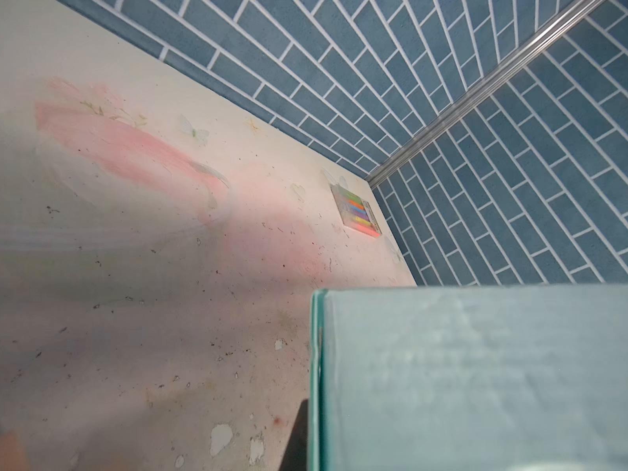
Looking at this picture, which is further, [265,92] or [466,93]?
[466,93]

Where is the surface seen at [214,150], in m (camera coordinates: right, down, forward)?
(-0.141, -0.110, 0.390)

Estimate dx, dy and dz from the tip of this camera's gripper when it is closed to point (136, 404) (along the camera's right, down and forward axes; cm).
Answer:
(-12.7, 5.3, 9.2)

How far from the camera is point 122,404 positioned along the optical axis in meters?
0.18

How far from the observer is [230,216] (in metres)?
0.34

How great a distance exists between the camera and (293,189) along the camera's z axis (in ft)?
1.63

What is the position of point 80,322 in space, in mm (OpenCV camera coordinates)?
(-164, 57, 185)

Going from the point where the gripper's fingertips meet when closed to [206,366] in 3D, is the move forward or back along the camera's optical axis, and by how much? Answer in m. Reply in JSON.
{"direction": "forward", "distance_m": 0.138}

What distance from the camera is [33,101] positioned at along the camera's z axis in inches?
9.77

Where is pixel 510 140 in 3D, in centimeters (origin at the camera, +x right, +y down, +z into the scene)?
(50.7, -22.4, 68.8)

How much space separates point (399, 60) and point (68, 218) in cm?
62.7

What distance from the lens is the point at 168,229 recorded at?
0.27m

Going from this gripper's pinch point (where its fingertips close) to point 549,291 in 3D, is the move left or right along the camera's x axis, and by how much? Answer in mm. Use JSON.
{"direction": "right", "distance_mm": 60}

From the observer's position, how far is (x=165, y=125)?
34.7 centimetres

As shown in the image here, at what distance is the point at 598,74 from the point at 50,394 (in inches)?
39.35

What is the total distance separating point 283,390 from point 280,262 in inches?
6.02

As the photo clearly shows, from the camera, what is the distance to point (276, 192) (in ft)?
1.48

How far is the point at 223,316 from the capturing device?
0.26 m

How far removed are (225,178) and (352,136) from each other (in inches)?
18.00

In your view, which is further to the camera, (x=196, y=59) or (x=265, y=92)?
(x=265, y=92)

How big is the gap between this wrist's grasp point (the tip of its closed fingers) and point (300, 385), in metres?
0.22

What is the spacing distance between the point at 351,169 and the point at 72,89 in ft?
2.23

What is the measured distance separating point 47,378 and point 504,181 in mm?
866

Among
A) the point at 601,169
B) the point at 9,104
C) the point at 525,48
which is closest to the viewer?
the point at 9,104

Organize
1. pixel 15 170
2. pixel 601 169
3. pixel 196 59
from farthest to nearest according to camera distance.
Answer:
pixel 601 169
pixel 196 59
pixel 15 170

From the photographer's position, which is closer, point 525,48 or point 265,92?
point 265,92

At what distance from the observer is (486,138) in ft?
2.38
